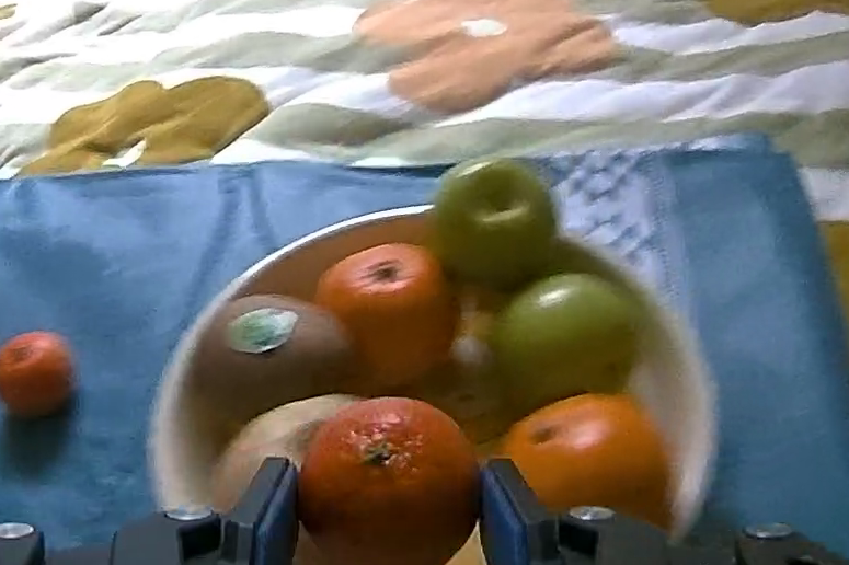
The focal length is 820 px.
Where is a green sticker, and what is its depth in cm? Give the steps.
Pixel: (259, 330)
Edge pixels: (228, 330), (295, 330)
Size in the image = 295 − 228 = 67 px
True size ≈ 2.4 cm
Distance = focal length × true size / size in the image = 820 × 2.4 / 67 = 29.4 cm
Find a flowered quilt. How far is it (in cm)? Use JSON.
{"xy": [478, 13], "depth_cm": 89.5}
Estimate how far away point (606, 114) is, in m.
0.76
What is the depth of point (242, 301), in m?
0.30
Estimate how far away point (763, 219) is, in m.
0.36
